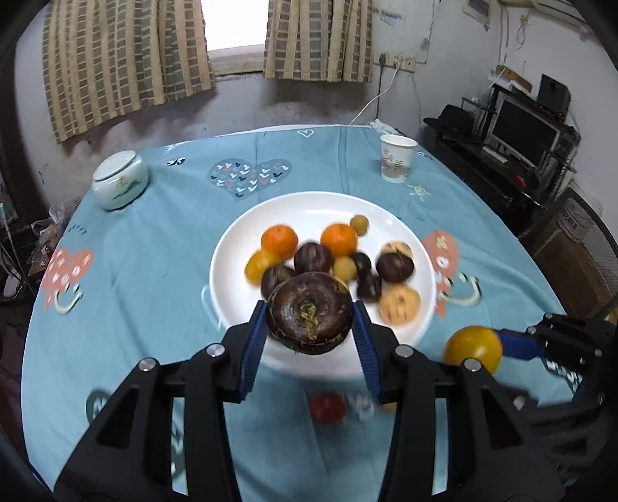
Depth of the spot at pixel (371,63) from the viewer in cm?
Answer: 77.6 cm.
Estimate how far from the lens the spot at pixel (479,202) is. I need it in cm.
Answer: 39.3 cm.
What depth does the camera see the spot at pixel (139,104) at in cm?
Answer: 64.0 cm.
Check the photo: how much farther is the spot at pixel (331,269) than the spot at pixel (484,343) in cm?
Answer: 14.8 cm.
